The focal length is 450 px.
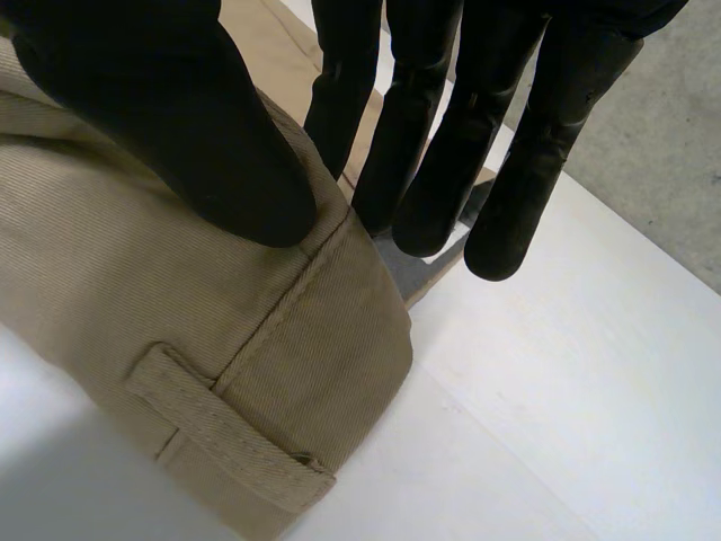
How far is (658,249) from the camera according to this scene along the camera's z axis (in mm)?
610

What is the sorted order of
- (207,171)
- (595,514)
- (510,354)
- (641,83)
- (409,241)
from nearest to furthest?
(207,171) < (409,241) < (595,514) < (510,354) < (641,83)

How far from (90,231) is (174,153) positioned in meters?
0.060

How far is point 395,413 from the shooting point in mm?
190

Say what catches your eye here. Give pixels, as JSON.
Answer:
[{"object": "folded waistband", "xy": [321, 349]}]

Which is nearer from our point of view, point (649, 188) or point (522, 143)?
point (522, 143)

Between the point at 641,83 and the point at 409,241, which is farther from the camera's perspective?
the point at 641,83

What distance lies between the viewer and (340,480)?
159mm

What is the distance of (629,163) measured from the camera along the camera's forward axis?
60.5 centimetres

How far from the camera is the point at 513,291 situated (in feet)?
1.009

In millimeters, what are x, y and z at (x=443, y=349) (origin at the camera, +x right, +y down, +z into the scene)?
(45, 43, 231)

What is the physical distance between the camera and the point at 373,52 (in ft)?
0.451

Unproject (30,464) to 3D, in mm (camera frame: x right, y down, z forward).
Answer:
(-92, 56, 124)

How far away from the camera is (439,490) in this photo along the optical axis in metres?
0.174

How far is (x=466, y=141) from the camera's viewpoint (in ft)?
0.405

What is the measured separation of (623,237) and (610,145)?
14.2cm

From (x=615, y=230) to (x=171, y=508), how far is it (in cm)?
58.6

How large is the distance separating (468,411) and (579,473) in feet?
0.221
